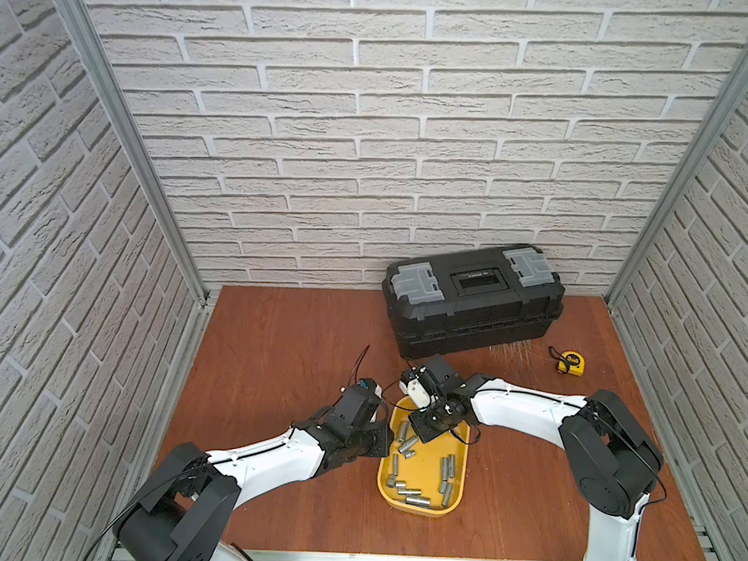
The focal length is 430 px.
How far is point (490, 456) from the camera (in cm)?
93.6
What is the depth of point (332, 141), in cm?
92.8
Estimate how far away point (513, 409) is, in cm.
61.6
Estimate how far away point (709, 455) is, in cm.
90.4
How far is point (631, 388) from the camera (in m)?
1.049
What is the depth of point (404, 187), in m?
1.016
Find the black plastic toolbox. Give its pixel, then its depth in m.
(447, 305), 0.974 m
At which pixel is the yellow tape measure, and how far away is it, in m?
(570, 362), 1.060 m
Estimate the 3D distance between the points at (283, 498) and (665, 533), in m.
0.754
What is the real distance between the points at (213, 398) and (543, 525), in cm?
76.7
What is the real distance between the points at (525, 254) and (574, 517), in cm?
61.1
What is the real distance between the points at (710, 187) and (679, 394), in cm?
45.6
